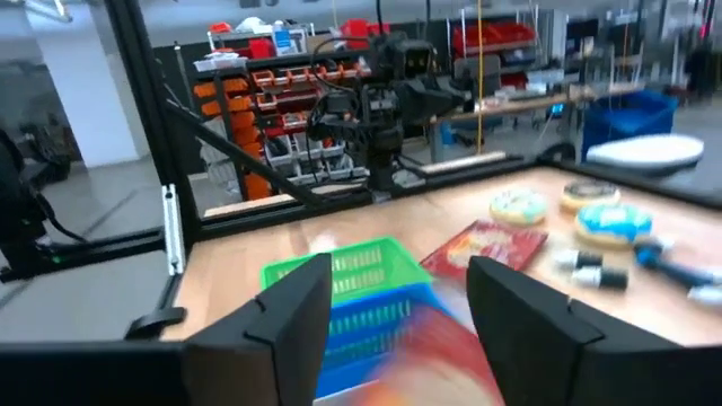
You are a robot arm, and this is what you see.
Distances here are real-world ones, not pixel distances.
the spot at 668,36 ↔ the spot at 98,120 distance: 7.86m.
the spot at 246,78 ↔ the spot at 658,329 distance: 2.50m.
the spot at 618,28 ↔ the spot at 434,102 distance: 6.31m.
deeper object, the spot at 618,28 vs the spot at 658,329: The spot at 618,28.
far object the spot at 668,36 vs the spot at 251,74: The spot at 668,36.
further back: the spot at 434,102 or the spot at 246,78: The spot at 246,78.
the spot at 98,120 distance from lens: 4.87m.
